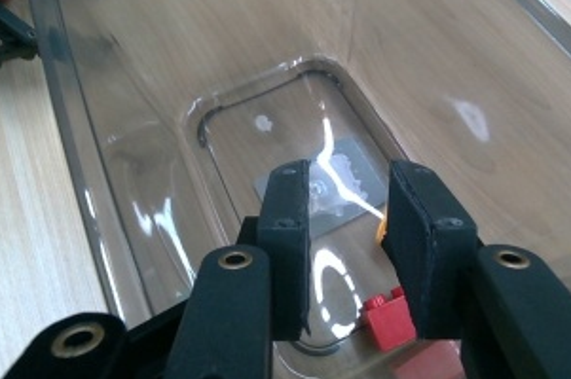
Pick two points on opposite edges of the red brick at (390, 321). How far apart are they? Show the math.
Actual size: about 2.3 cm
Edge pixels: (380, 297), (400, 346)
Size in pixels = sqrt((400 - 380)^2 + (346 - 297)^2) = 53 px
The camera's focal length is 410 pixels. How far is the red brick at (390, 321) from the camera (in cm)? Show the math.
Distance = focal length * actual size / size in pixels = 410 * 2.3 / 53 = 17.8 cm
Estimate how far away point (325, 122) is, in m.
0.275
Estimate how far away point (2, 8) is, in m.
0.253
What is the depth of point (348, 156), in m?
0.262
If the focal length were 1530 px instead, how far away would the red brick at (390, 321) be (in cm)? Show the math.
Distance = focal length * actual size / size in pixels = 1530 * 2.3 / 53 = 66.4 cm
